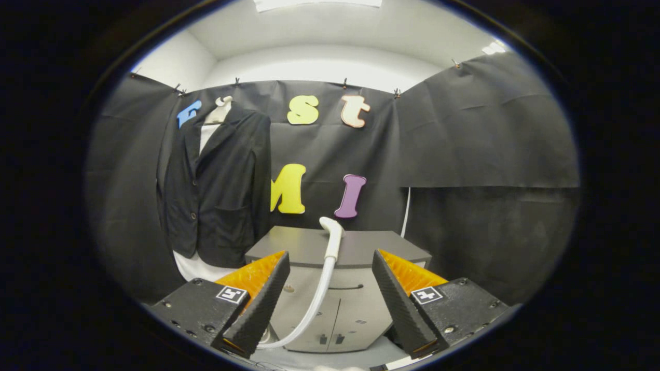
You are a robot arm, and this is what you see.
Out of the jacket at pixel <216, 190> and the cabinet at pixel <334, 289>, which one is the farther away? the jacket
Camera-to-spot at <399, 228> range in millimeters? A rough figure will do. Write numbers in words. nine hundred fifty-five millimetres
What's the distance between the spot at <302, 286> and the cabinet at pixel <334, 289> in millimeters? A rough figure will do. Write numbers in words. eighty-seven millimetres
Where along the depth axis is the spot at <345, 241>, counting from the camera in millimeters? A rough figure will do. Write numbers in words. five hundred sixty-two millimetres
